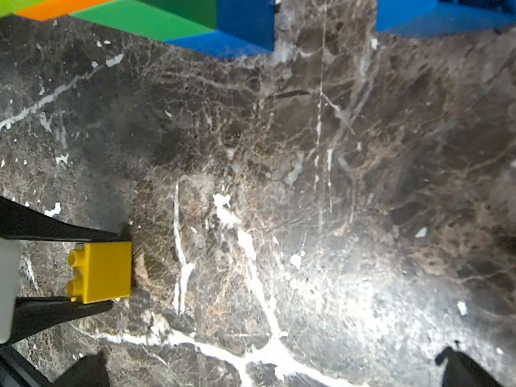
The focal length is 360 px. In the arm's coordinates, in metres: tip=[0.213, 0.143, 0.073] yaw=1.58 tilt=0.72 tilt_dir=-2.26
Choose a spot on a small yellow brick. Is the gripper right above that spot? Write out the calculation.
Small yellow brick: at (100, 273)
Going straight down, the gripper lands at: (358, 294)
Error right in the image ≈ -0.149 m
Error up in the image ≈ -0.013 m (measured parallel to the ground, though from here the point appears above the landing spot)
Image right, in the arm's axes = (cos(yaw), sin(yaw)) = (cos(1.58), sin(1.58)) = (-0.009, 1.000)
Image up, in the arm's axes = (-sin(yaw), cos(yaw)) = (-1.000, -0.009)
Move = error right × image right + error up × image up = -0.149 × (-0.009, 1.000) + (-0.013) × (-1.000, -0.009) = (0.014, -0.149) m
New position = tip + move = (0.213, 0.143) + (0.014, -0.149) = (0.227, -0.006) m
Distance to move = √(0.014² + (-0.149)²) = 0.150 m
Lined up (within 0.02 m)? 0.150 ≥ 0.02, so no
